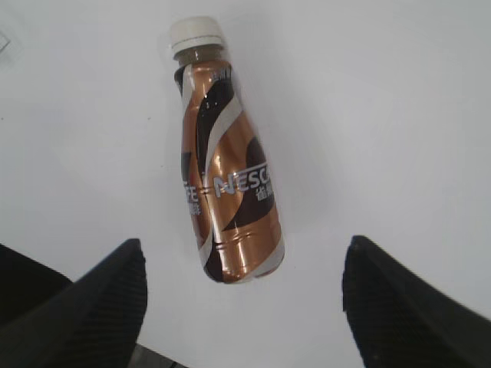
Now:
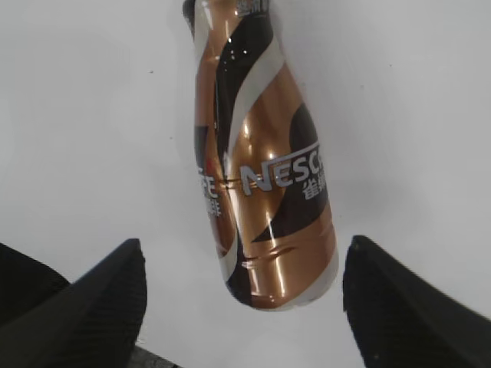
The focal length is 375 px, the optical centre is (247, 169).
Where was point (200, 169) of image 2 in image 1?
[185, 182]
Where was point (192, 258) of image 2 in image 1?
[177, 260]
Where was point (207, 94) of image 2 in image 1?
[190, 131]
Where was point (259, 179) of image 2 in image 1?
[226, 185]
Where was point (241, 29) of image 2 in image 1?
[213, 89]
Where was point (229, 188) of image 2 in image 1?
[206, 193]
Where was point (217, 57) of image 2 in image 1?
[197, 107]
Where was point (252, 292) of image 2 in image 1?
[223, 268]
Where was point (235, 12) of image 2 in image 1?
[209, 79]
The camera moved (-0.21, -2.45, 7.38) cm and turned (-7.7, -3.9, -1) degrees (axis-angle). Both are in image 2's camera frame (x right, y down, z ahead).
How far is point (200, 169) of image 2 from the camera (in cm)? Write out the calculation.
In image 1: (185, 182)
Lens distortion: small
Corrected for the turn = (185, 182) rotated by (7.7, 3.9, 1) degrees = (211, 131)
Parallax in y = 131 − 169 = -38 px
Pixels from centre = 131 − 169 = -38 px
Depth = (focal length × move down − pixels from centre × move ahead) / parallax = (375 × (-2.45) − (-38) × 7.38) / (-38) = (-918.75 − (-280.44)) / (-38) = -638.31 / (-38) = 16.8 cm
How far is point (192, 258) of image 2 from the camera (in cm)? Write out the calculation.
In image 1: (177, 260)
Lens distortion: small
Corrected for the turn = (177, 260) rotated by (7.7, 3.9, 1) degrees = (203, 206)
Parallax in y = 206 − 258 = -52 px
Pixels from centre = 206 − 169 = 37 px
Depth = (focal length × move down − pixels from centre × move ahead) / parallax = (375 × (-2.45) − 37 × 7.38) / (-52) = (-918.75 − 273.06) / (-52) = -1191.81 / (-52) = 22.9 cm
